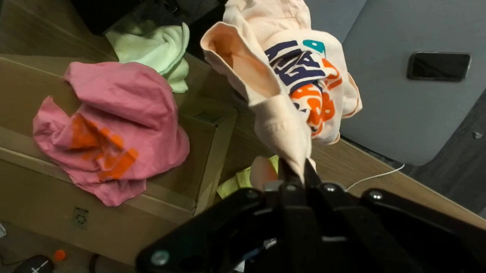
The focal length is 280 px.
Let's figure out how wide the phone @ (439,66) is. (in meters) 0.079 m
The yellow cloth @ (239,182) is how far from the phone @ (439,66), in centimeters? 65.5 cm
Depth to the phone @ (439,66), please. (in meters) 0.791 m
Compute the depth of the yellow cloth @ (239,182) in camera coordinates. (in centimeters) 78.6 cm
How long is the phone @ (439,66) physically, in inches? 6.4 in
